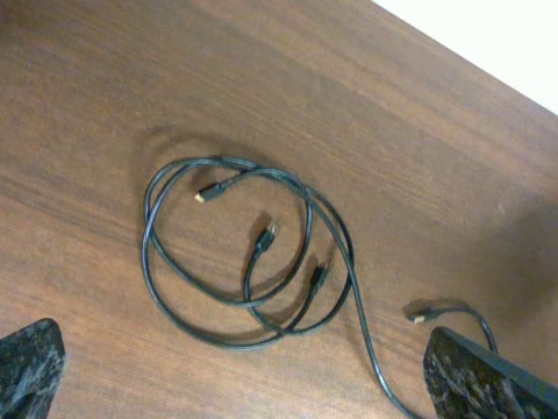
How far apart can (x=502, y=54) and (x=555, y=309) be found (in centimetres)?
34.0

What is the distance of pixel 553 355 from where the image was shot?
1.576 ft

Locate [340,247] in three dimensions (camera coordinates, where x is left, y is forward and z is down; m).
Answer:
(-0.062, 0.397, 0.039)

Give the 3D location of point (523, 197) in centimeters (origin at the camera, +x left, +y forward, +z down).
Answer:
(-32.6, 52.6, -1.6)

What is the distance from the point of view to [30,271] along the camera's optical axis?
0.289 meters

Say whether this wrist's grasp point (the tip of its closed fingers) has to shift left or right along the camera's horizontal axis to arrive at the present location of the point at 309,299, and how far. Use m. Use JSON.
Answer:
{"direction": "right", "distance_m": 0.037}

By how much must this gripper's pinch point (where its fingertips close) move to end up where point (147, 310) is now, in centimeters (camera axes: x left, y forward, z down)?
(10.6, 22.2, 5.2)

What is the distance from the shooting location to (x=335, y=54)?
46.1 cm

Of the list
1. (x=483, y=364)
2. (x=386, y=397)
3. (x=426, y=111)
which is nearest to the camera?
(x=483, y=364)

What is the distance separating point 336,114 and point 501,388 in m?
0.395

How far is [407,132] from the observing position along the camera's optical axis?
0.475 meters

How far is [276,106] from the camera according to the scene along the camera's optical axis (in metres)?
0.412

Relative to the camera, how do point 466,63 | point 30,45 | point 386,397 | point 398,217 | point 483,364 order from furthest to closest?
point 466,63 → point 398,217 → point 386,397 → point 30,45 → point 483,364

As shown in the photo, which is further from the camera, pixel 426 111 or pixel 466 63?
pixel 466 63

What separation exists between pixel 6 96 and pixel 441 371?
1.241 ft

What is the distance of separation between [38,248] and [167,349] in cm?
13.6

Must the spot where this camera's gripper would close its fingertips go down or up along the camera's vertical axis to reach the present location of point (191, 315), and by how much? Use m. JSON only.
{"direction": "down", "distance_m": 0.060}

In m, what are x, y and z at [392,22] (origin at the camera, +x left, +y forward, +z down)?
(-0.149, 0.510, -0.247)

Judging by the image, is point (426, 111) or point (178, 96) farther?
point (426, 111)

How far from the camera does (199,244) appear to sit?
346mm

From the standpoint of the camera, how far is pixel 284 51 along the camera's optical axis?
0.433m

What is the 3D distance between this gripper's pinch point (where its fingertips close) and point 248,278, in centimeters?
26.2

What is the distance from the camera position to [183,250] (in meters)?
0.340

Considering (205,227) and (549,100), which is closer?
(205,227)

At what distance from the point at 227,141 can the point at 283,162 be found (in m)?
0.063

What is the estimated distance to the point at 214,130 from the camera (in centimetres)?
37.8

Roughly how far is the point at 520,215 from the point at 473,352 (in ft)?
1.682
